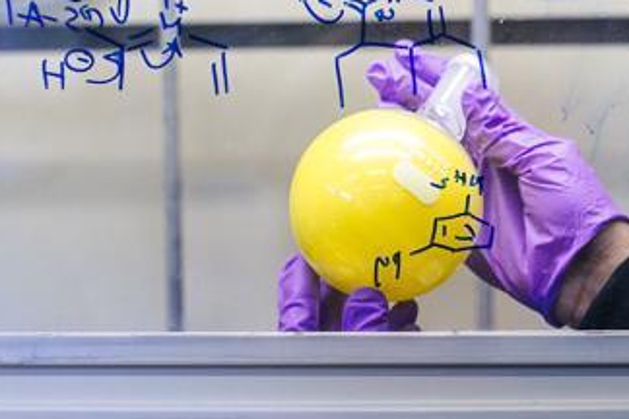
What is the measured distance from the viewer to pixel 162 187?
189cm

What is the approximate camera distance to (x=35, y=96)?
57.8 inches

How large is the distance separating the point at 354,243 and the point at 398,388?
5.8 inches

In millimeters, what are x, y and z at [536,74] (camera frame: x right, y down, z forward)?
(208, -126, 1239)

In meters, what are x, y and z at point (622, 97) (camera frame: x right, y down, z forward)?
(0.29, -0.10, 1.24)

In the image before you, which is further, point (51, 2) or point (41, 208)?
point (41, 208)

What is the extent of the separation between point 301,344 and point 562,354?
0.74ft

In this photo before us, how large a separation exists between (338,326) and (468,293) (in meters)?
0.37

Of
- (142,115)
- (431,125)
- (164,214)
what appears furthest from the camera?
(164,214)

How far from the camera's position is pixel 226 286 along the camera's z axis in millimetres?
1315

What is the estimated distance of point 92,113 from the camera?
173 centimetres

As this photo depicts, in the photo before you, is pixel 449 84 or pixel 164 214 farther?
pixel 164 214

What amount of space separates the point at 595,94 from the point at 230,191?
1.33ft

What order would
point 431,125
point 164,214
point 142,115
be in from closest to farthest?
point 431,125
point 142,115
point 164,214

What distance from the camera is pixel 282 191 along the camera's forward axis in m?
1.23

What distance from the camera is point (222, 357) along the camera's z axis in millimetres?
1194

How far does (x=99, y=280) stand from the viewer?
4.47 feet

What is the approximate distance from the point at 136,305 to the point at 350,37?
0.32 m

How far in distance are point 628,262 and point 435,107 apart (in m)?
0.23

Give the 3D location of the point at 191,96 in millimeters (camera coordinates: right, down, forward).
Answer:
(-118, -110, 1310)

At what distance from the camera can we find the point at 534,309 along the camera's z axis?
1.23 meters

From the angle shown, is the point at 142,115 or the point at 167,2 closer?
the point at 167,2

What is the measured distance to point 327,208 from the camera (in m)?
1.12
